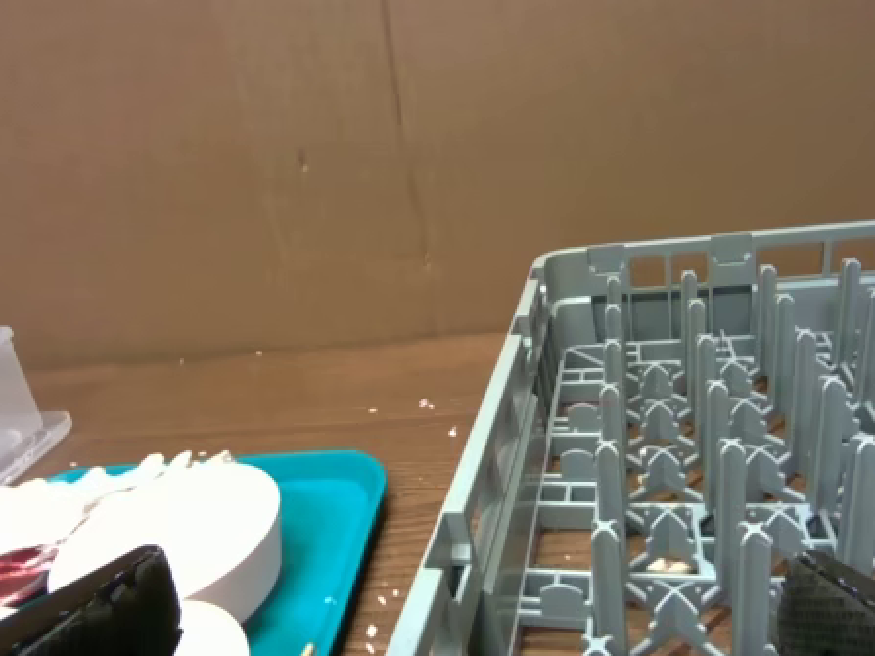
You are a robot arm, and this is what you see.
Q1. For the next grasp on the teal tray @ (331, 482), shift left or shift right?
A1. left

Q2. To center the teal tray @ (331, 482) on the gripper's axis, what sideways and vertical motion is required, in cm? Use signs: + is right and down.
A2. -10.4, 19.9

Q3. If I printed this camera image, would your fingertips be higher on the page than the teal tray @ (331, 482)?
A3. no

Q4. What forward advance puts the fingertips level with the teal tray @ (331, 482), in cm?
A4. 29.5

